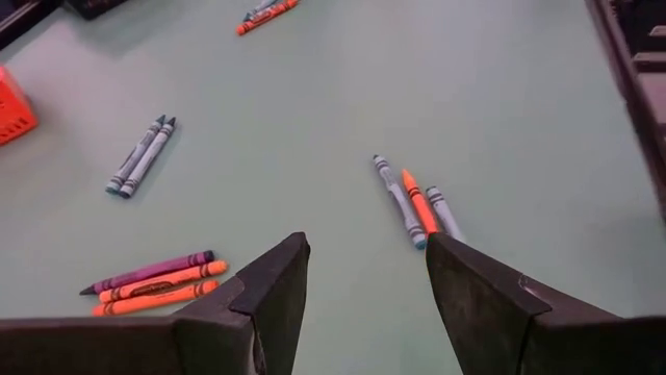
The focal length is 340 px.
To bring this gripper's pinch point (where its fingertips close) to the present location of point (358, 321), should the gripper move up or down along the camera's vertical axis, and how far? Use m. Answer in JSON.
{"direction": "down", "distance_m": 0.059}

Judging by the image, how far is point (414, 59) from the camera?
12.94 inches

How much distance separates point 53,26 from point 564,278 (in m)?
0.687

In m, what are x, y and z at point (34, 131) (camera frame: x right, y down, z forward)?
(-0.316, -0.063, 0.350)

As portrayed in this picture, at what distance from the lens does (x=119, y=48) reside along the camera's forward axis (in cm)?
42.7

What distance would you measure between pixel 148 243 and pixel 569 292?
286 millimetres

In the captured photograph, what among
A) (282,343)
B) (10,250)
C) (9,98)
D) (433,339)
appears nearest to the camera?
(282,343)

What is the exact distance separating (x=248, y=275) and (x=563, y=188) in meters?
0.239

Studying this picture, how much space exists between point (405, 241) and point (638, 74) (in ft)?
0.815

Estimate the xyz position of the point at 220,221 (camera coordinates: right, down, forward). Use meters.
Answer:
(-0.089, 0.022, 0.257)

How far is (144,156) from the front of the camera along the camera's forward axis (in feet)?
0.967

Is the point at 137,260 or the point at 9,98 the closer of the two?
the point at 137,260

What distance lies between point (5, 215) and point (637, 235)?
48.1cm

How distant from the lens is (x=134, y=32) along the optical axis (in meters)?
0.445

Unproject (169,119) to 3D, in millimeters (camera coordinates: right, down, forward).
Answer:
(-166, -72, 333)

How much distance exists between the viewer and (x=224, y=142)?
30.5 cm

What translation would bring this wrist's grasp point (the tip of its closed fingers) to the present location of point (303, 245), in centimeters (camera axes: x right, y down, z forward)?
(-2.0, -0.4, -1.3)

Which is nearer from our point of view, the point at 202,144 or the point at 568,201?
the point at 568,201

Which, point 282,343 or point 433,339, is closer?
point 282,343

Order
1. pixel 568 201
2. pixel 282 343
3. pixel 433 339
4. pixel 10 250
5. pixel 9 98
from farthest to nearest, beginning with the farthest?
1. pixel 9 98
2. pixel 10 250
3. pixel 568 201
4. pixel 433 339
5. pixel 282 343

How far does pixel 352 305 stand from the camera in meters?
0.210

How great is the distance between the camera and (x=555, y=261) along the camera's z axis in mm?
206

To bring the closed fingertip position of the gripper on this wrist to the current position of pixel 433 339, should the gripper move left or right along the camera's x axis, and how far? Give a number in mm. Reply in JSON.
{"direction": "right", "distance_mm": 46}

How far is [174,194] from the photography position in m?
0.278

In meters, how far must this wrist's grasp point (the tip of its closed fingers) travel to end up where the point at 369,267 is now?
0.118

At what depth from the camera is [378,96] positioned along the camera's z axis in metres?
0.309

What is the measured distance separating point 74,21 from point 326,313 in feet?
1.873
